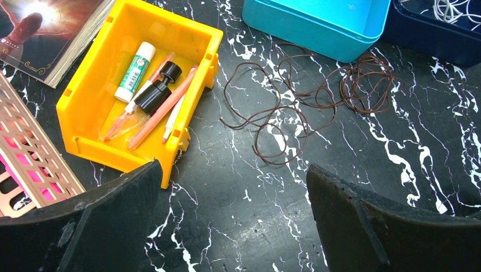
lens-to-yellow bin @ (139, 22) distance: 28.6 centimetres
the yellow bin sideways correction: left by 11.2 centimetres
